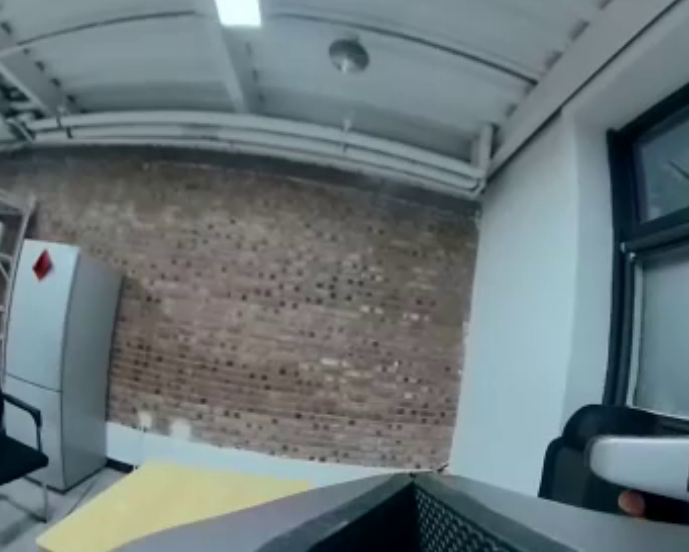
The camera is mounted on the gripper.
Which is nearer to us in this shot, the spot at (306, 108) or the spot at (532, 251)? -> The spot at (532, 251).
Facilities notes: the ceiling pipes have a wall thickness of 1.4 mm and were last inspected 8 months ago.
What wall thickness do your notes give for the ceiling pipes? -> 1.4 mm
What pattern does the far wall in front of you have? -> Exposed brickwork with scattered dark bricks
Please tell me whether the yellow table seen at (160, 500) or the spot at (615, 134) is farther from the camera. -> The spot at (615, 134).
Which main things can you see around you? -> Brick wall, tall pale cabinet, black chairs, yellow surface, window, ceiling light, pipes
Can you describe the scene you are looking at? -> I'm looking at a room with a brick far wall and a white ceiling with pipes running along it. A tall pale fridge-like cabinet with a red diamond on its front stands on the left, and a dark-framed window is on the right. A yellow flat surface and part of a dark mesh object are in the lower part of my view.
